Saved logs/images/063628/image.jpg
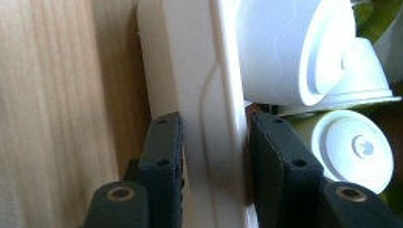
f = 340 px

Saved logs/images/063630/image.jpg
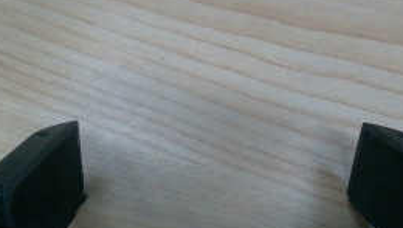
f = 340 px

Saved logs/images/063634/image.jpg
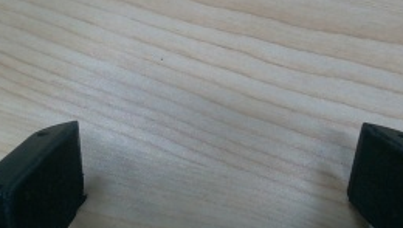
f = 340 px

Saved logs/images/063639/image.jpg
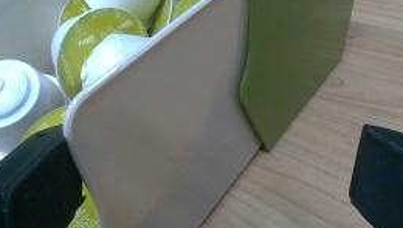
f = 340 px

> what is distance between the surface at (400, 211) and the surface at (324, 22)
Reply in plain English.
The distance of the surface at (400, 211) from the surface at (324, 22) is about 0.155 m.
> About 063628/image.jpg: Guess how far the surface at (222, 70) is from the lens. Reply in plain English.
The surface at (222, 70) is at a depth of 0.085 m.
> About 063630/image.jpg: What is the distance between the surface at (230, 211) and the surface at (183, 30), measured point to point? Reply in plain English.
The 3D distance between the surface at (230, 211) and the surface at (183, 30) comes to 0.071 m.
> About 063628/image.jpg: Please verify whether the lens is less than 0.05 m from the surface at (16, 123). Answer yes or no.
No
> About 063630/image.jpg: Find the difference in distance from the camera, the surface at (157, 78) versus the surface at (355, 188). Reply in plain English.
The surface at (157, 78) sits deeper in the scene than the surface at (355, 188), by 0.027 m.
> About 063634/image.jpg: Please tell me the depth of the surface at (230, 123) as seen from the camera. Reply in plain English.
The distance between the lens and the surface at (230, 123) is 0.113 m.
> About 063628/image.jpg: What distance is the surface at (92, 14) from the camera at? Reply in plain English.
Along the camera's viewing axis, the surface at (92, 14) is 0.132 m out.
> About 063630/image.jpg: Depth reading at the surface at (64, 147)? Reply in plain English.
From where the picture was taken, the surface at (64, 147) is about 0.078 m away.
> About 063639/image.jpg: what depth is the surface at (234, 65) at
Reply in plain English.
The depth at the surface at (234, 65) is 0.144 m.
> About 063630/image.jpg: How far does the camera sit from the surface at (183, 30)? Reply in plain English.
The surface at (183, 30) sits 0.132 m from the camera.
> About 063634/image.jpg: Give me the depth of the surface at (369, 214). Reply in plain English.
In camera coordinates, the surface at (369, 214) has a depth of 0.085 m.
